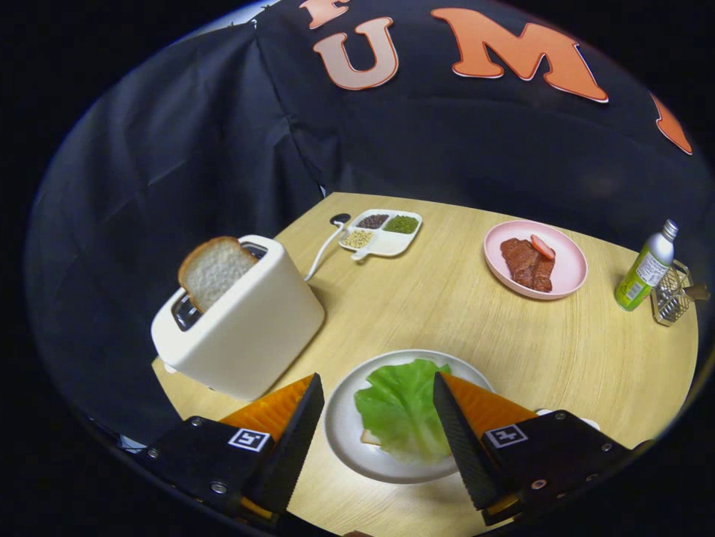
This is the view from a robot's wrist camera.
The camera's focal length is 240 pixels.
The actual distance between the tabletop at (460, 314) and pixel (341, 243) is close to 30cm.
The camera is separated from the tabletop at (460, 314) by 33cm.
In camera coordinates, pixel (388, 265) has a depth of 46cm.
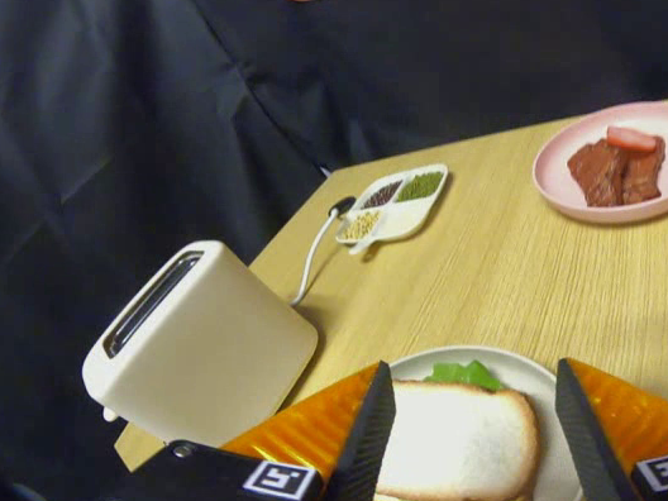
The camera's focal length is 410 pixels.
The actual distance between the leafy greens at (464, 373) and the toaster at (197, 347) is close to 22cm.
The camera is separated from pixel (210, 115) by 107cm.
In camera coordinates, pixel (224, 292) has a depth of 37cm.
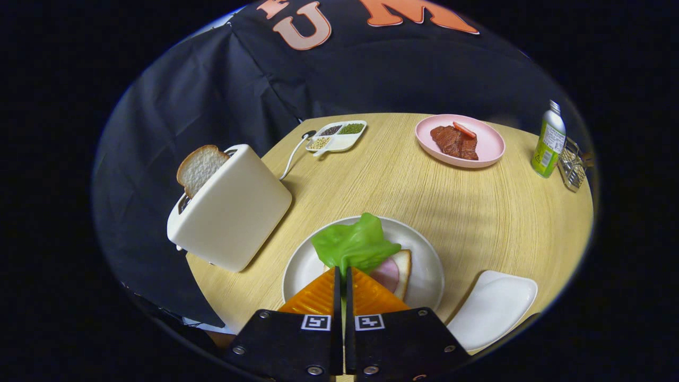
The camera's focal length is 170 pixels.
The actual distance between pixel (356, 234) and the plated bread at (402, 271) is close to 8cm.
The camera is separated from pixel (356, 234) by 16cm.
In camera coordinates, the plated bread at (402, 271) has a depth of 17cm.
